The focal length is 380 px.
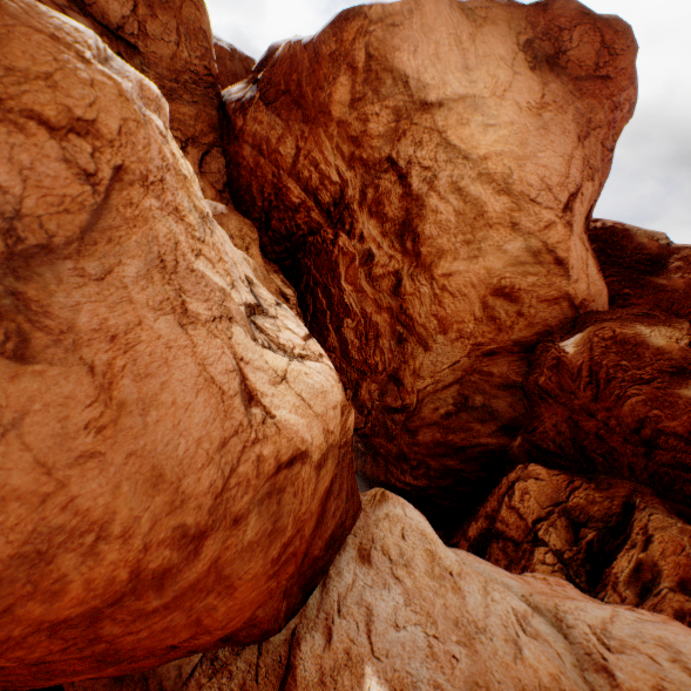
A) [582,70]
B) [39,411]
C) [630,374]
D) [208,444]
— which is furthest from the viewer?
[582,70]

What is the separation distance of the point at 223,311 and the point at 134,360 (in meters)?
1.68

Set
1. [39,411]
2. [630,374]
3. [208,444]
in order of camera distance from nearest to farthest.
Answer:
1. [39,411]
2. [208,444]
3. [630,374]

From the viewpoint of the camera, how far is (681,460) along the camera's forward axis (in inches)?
484

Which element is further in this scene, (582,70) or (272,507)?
(582,70)

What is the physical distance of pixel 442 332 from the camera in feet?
51.4

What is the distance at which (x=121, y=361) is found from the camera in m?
4.27

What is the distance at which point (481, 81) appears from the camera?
1408 cm

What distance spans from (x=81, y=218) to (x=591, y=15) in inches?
917

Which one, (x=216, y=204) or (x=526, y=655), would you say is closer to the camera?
(x=526, y=655)

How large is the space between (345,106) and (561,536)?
17.1m

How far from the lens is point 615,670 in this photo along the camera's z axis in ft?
17.6

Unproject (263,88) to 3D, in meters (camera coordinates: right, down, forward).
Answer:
(-3.92, -12.22, 17.92)

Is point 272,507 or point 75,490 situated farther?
point 272,507

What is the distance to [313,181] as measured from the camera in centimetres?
1785

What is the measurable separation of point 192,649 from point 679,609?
1060 centimetres

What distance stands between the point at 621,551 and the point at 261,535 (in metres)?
9.83

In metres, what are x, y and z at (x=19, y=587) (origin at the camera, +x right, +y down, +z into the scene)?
(-2.95, 2.19, 3.37)

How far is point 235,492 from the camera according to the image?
520 centimetres

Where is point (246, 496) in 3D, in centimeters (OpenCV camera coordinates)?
(-141, 217, 536)

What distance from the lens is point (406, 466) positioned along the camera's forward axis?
720 inches

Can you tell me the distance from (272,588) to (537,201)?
1579 centimetres

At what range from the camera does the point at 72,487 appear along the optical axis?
3624mm
